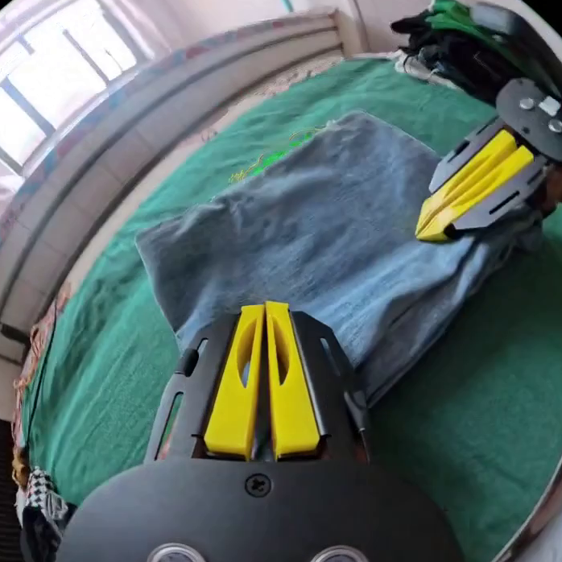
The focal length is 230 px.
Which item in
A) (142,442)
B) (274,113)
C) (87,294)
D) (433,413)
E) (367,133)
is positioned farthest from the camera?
(274,113)

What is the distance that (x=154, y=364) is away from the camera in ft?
0.804

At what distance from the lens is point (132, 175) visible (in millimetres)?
955

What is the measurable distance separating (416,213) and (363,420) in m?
0.222

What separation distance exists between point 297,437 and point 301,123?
54.0 cm

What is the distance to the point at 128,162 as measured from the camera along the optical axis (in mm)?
907

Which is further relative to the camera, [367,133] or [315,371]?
[367,133]

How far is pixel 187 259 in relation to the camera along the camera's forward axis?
0.743 ft

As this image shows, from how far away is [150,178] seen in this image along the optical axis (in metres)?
0.599

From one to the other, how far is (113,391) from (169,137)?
127.2cm

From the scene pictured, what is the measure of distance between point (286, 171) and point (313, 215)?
0.079m

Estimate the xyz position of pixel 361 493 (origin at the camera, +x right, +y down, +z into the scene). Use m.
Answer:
(0.021, 0.051, 0.038)

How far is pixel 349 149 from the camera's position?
273mm

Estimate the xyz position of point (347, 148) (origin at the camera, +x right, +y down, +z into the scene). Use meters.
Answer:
(0.090, -0.178, 0.273)

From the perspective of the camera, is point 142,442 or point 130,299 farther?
point 130,299

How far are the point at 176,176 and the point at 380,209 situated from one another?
44.8 cm

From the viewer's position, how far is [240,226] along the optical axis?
24.0 cm

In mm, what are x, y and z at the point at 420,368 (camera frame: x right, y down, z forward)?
(115, 67, 155)

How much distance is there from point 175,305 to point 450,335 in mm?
259

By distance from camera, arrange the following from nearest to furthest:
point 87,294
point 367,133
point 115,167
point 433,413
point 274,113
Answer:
point 433,413, point 367,133, point 87,294, point 274,113, point 115,167

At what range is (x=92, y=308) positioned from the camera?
1.181ft

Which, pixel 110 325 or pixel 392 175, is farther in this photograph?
pixel 110 325

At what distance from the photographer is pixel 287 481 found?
1.61 inches
